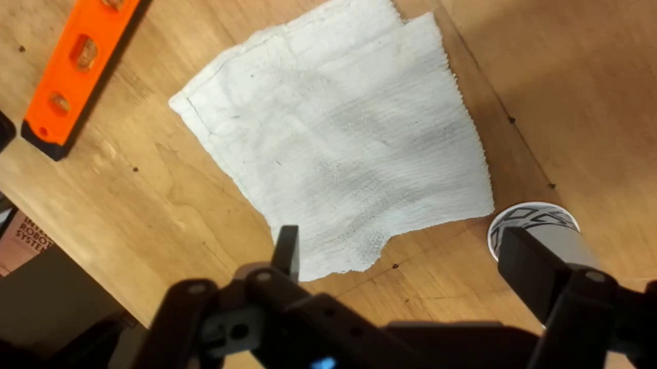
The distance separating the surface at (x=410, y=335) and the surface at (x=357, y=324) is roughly 1.4 cm.
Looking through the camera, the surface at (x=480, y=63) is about 28.7 cm away.
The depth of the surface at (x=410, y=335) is 9.0 cm.
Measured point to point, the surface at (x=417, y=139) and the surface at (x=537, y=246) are 18.8 cm apart.
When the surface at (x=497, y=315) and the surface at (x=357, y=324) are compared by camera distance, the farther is the surface at (x=497, y=315).
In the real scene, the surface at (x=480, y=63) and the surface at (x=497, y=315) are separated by 24.5 cm, point to point.
